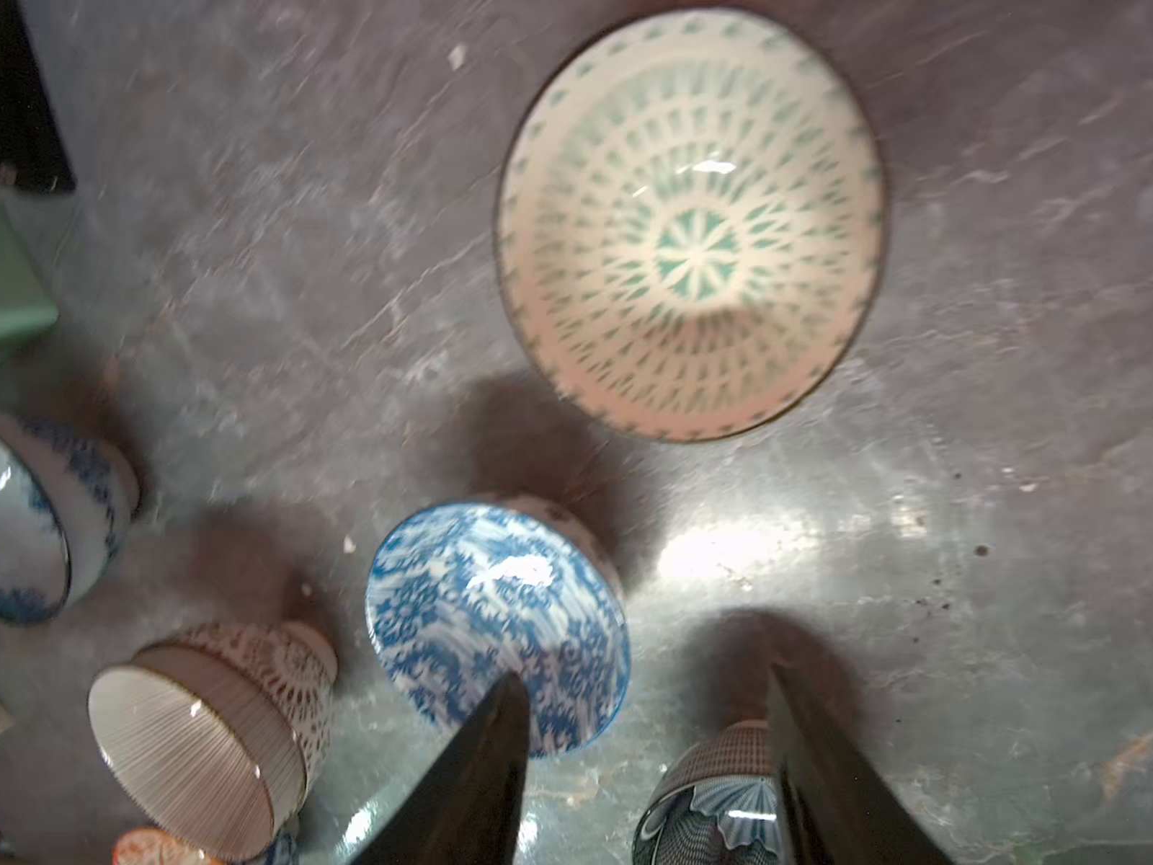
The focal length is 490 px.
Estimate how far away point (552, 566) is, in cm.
24.5
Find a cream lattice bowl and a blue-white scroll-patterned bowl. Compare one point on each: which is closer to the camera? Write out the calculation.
Cream lattice bowl: at (690, 214), depth ≈ 19.2 cm
Blue-white scroll-patterned bowl: at (493, 590), depth ≈ 25.1 cm
Comparison: 19.2 < 25.1
Answer: cream lattice bowl
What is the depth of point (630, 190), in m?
0.19
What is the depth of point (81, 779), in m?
0.40
